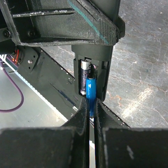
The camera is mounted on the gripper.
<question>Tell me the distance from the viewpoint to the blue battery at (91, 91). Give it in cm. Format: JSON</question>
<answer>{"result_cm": 13.5}</answer>
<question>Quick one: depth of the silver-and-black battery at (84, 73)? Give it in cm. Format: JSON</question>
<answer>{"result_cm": 13.6}</answer>
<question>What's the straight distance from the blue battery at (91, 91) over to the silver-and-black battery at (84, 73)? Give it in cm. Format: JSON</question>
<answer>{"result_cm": 1.9}</answer>
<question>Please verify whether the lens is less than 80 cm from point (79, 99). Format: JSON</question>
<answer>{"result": true}</answer>
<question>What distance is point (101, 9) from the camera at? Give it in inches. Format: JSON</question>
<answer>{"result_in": 3.7}</answer>
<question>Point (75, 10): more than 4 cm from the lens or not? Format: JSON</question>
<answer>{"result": true}</answer>
